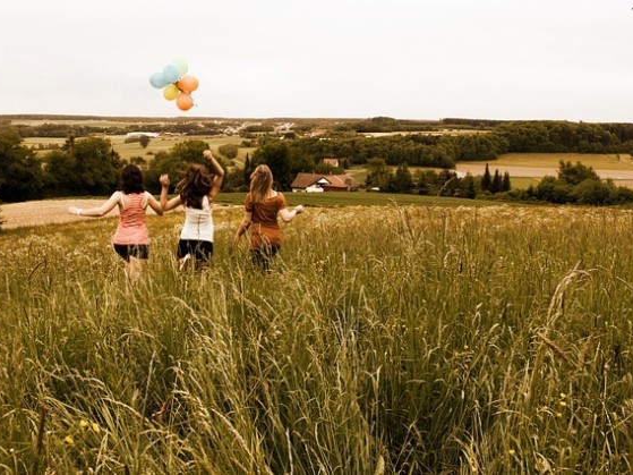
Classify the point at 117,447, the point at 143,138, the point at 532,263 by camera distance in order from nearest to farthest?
the point at 117,447
the point at 532,263
the point at 143,138

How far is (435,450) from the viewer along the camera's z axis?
2.25 metres

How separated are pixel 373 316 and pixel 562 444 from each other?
1.23m

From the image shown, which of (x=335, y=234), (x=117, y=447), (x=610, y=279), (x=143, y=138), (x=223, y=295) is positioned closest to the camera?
(x=117, y=447)

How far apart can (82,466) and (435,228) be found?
164 inches

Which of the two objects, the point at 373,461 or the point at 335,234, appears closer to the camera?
the point at 373,461

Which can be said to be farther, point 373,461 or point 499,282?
point 499,282

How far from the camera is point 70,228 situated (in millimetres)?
37806

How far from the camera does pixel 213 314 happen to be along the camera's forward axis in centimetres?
298

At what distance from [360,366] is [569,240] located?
4211 mm

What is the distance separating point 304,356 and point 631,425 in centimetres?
143

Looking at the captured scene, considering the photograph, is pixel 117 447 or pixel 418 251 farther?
pixel 418 251

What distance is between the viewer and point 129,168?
8.19m

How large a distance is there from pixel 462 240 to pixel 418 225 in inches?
62.7

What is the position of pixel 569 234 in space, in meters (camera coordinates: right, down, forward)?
(3.06, -0.04, 6.34)

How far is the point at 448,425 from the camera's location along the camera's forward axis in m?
2.33

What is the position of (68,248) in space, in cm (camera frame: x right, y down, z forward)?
(-456, 21, 972)

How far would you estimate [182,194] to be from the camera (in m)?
7.83

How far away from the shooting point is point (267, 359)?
2.64 meters

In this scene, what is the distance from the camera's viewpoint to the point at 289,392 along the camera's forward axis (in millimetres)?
2212

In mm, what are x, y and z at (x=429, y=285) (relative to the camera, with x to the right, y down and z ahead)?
(694, 291, 3211)

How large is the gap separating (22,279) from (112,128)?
212 feet

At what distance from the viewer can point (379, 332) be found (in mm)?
2853
